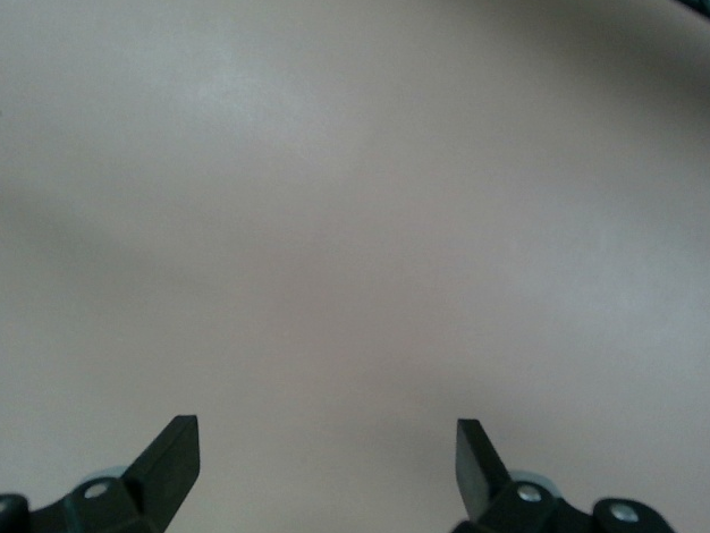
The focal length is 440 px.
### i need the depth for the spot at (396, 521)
about 0.523 meters

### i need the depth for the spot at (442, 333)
about 0.503 meters

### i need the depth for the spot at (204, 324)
about 0.512 meters

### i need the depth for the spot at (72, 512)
about 0.100 meters

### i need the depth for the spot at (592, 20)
about 0.468 meters

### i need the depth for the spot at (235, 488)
about 0.527 meters

